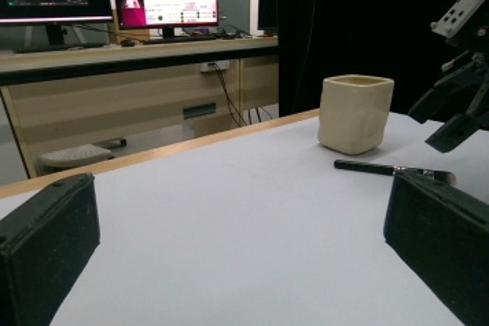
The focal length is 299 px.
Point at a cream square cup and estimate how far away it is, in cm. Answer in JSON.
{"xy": [355, 114], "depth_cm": 42.7}
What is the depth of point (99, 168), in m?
0.51
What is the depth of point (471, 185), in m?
0.36
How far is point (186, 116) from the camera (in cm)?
166.0
